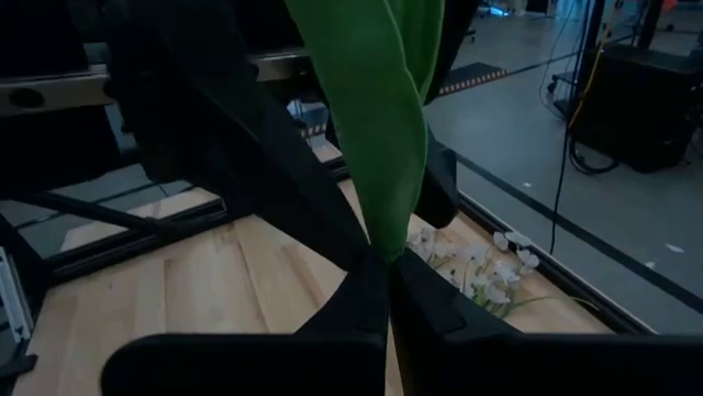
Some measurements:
What is the depth value of the surface at (593, 146)? I need it in centimeters. Tell me briefly. Answer: Depth: 218 cm.
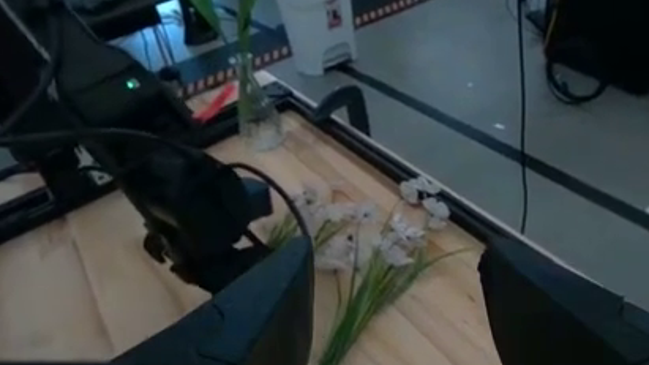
What is the depth value of the surface at (425, 52)? I need it in centimeters. Tell me briefly. Answer: Depth: 287 cm.
